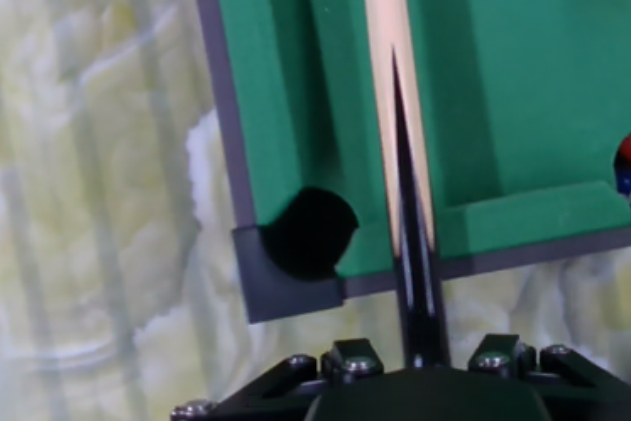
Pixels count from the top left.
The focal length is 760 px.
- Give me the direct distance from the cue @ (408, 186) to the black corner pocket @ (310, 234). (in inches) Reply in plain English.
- The distance is about 2.1 inches.
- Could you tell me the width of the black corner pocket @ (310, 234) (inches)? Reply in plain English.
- 1.5 inches wide.
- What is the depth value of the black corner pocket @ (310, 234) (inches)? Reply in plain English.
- Approximately 12.3 inches.
